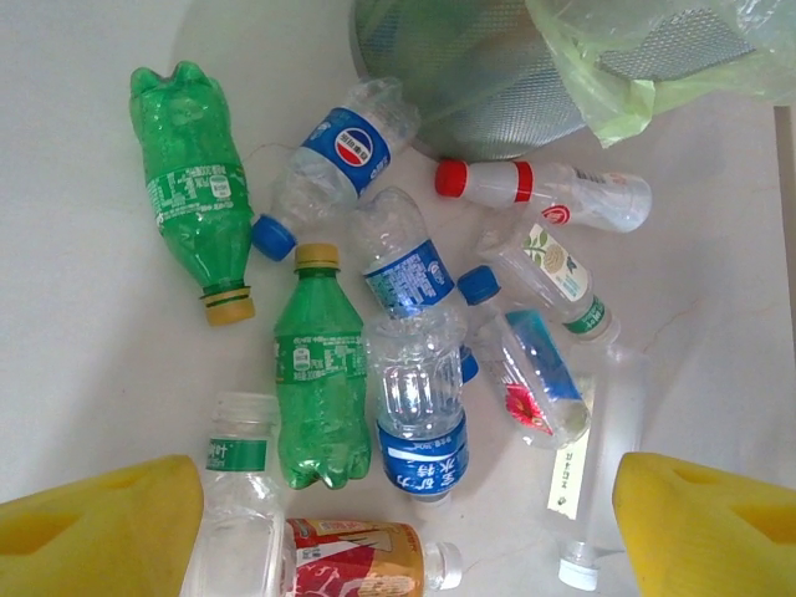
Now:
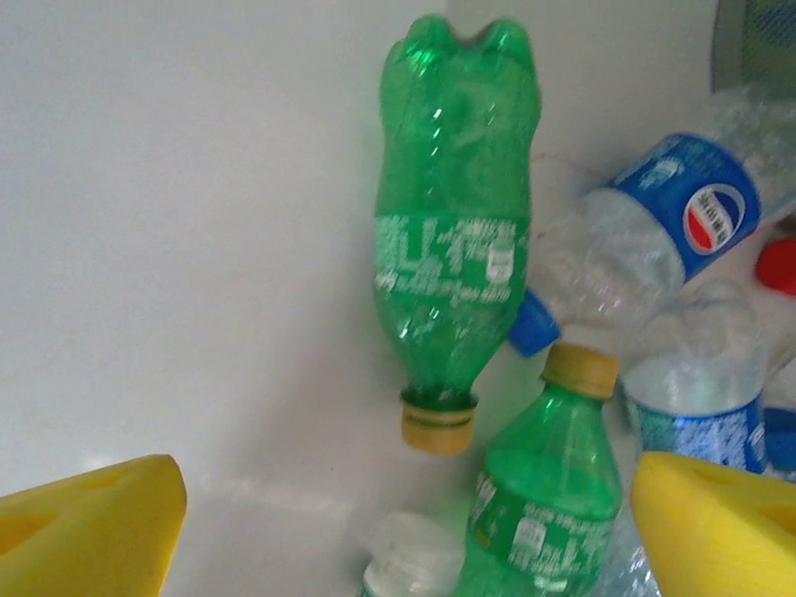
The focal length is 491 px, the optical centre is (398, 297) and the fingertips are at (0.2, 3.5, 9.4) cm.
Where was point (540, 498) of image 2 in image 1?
[302, 333]
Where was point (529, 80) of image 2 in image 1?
[210, 91]
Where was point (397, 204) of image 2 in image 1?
[151, 173]
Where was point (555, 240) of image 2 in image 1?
[278, 186]
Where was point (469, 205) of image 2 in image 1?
[190, 160]
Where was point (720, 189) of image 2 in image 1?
[351, 130]
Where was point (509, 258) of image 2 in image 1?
[225, 184]
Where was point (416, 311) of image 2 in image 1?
[180, 230]
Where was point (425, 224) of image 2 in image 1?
[168, 176]
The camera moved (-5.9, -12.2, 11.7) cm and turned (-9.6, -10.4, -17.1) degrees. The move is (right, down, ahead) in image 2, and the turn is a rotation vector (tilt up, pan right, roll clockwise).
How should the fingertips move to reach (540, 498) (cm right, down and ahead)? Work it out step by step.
In image 1: (302, 333)
Lens distortion: small
Without the rotation = (302, 333) rotated by (9.6, 10.4, 17.1) degrees = (397, 235)
Shift in y = 235 - 498 = -263 px
Pixels from centre = 235 - 297 = -62 px
Depth = (focal length * move down - pixels from centre * move ahead) / shift = (491 * (-12.2) - (-62) * 11.7) / (-263) = (-5990.2 - (-725.4)) / (-263) = -5264.8 / (-263) = 20.0 cm
Right of the camera = (x - centre x) * depth / focal length = (540 - 398) * 20.0 / 491 = 5.8 cm
Down from the camera = (y - centre y) * depth / focal length = (498 - 297) * 20.0 / 491 = 8.2 cm
Offset = (right, down, depth) - fingertips = (5.8, 8.2, 20.0) - (0.2, 3.5, 9.4) = (5.6, 4.7, 10.6) cm
Between the fingers? no
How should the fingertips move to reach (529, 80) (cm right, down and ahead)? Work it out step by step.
In image 1: (210, 91)
Lens distortion: small
Without the rotation = (210, 91) rotated by (9.6, 10.4, 17.1) degrees = (376, -39)
Shift in x = 376 - 529 = -153 px
Pixels from centre = 376 - 398 = -22 px
Depth = (focal length * move right - pixels from centre * move ahead) / shift = (491 * (-5.9) - (-22) * 11.7) / (-153) = (-2896.9 - (-257.4)) / (-153) = -2639.5 / (-153) = 17.3 cm
Right of the camera = (x - centre x) * depth / focal length = (529 - 398) * 17.3 / 491 = 4.6 cm
Down from the camera = (y - centre y) * depth / focal length = (80 - 297) * 17.3 / 491 = -7.6 cm
Offset = (right, down, depth) - fingertips = (4.6, -7.6, 17.3) - (0.2, 3.5, 9.4) = (4.4, -11.1, 7.9) cm
Between the fingers? no
